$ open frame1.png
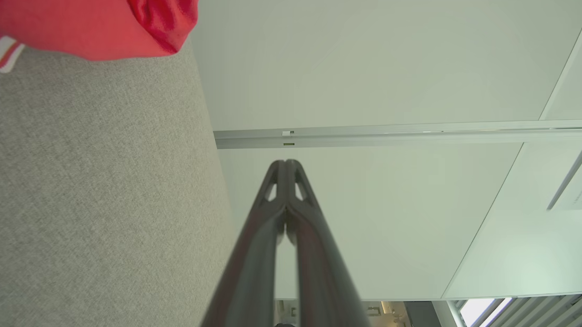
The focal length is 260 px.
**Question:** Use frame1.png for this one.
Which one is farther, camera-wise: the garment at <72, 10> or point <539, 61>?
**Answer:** Point <539, 61>.

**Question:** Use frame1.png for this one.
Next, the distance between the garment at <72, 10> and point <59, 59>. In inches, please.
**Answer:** 4 inches.

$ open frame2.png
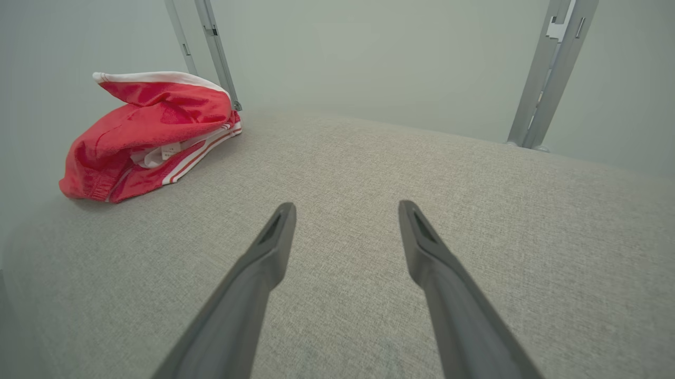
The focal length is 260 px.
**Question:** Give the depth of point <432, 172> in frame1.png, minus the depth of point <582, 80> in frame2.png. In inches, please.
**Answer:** 13 inches.

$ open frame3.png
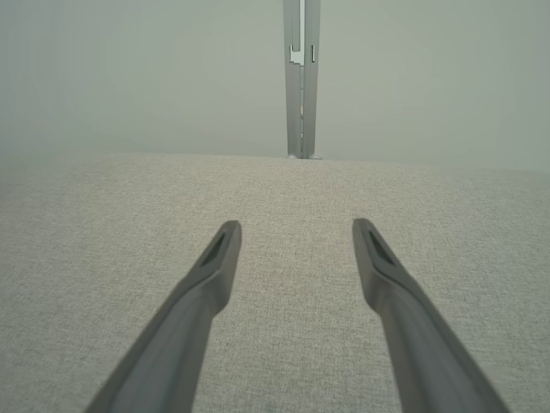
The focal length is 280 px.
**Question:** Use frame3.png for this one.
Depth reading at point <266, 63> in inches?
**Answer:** 26 inches.

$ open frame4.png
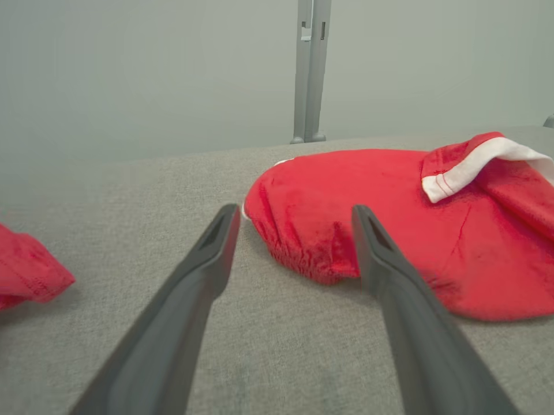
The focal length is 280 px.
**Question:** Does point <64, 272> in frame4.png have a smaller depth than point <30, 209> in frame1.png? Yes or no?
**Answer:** No.

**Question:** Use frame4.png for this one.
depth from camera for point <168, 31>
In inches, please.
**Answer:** 20 inches.

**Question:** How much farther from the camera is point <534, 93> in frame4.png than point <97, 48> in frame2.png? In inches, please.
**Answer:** 9 inches.

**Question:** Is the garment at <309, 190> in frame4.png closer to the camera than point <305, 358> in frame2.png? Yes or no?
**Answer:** No.

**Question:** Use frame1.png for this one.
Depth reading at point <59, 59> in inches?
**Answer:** 6 inches.

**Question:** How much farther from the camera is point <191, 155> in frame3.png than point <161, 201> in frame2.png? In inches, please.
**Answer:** 7 inches.

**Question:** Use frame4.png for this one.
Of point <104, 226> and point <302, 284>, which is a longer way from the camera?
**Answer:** Point <104, 226>.

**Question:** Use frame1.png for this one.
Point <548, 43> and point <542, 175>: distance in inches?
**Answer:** 17 inches.

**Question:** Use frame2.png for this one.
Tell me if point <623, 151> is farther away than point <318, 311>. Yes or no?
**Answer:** Yes.

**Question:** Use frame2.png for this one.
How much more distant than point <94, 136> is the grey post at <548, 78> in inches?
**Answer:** 10 inches.

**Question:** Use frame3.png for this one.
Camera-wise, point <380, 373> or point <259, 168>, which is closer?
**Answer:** Point <380, 373>.

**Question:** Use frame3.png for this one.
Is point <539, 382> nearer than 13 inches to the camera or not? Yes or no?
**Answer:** Yes.

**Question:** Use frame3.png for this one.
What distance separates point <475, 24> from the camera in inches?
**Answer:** 22 inches.

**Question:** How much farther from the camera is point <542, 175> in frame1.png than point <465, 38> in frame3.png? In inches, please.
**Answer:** 10 inches.

